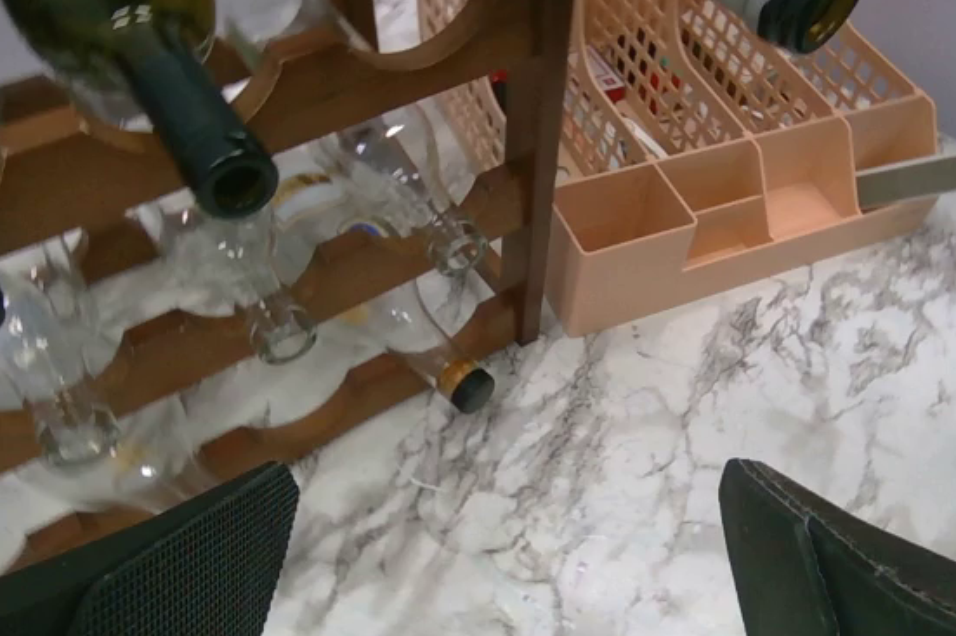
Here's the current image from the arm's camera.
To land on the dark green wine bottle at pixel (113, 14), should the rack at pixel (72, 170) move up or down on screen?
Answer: up
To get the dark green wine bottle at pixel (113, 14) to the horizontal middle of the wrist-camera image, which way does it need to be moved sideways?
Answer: right
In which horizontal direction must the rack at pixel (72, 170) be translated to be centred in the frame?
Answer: right
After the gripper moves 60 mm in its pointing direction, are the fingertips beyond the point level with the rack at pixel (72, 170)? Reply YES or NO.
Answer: NO
